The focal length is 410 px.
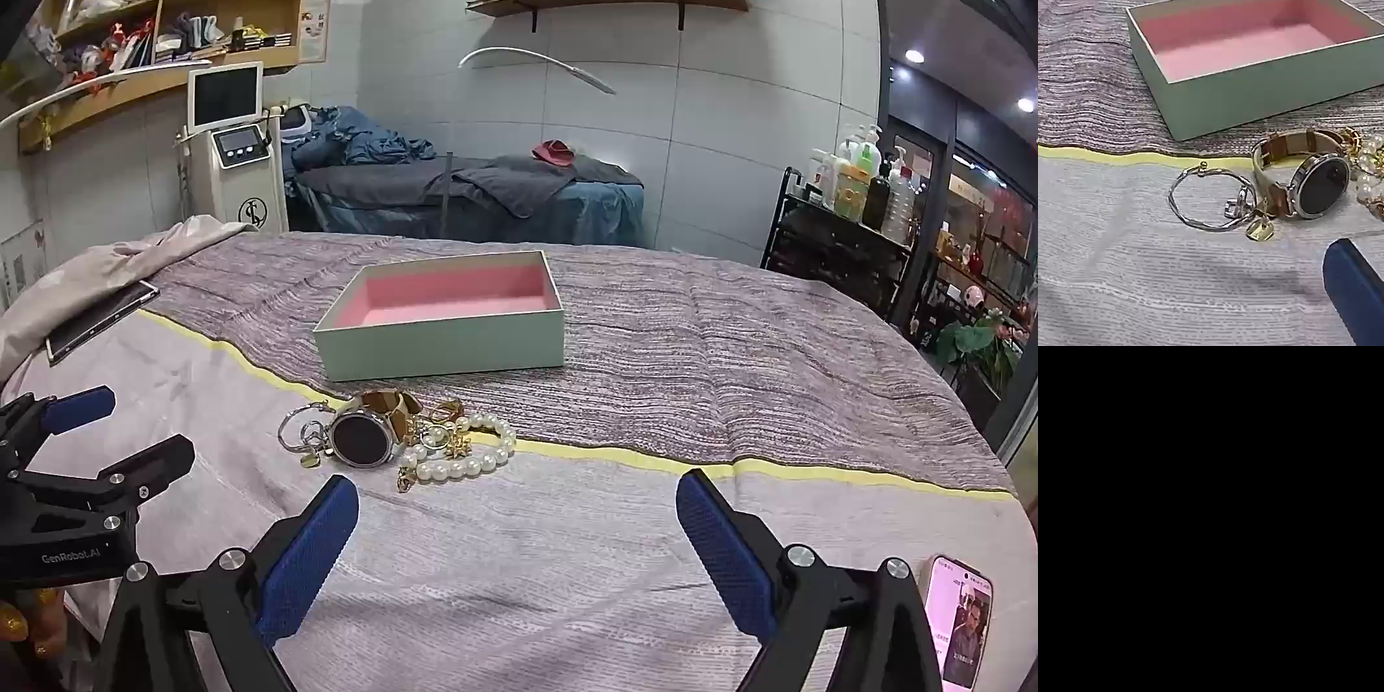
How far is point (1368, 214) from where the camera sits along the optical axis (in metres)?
0.226

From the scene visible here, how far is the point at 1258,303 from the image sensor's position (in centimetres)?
18.6

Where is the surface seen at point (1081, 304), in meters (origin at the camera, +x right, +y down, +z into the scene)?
(-0.058, 0.062, 0.174)

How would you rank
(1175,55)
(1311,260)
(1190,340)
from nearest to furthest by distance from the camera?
(1190,340) → (1311,260) → (1175,55)

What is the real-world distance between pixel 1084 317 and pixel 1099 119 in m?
0.165

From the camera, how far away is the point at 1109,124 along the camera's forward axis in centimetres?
29.4

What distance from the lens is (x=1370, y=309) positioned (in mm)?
87

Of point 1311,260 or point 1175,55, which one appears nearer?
point 1311,260

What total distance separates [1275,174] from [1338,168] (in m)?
0.047

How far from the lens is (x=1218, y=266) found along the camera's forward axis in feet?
0.631

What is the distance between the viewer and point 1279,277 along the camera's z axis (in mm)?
188

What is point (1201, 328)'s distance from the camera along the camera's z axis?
0.176m

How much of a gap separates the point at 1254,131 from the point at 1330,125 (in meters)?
0.058

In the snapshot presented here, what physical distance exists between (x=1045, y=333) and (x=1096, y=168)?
4.81 inches

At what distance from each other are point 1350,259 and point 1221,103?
0.624 ft

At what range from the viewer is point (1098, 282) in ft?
0.604

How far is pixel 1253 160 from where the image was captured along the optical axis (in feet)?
0.877

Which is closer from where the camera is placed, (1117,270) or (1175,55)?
(1117,270)

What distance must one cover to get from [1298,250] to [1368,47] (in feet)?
0.601

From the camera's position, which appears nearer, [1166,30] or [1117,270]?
[1117,270]

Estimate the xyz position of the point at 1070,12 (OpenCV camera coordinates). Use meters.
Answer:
(-0.170, -0.197, 0.447)

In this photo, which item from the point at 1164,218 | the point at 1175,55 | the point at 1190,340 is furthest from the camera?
the point at 1175,55

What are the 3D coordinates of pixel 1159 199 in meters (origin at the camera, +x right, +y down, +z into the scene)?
(-0.030, 0.016, 0.239)
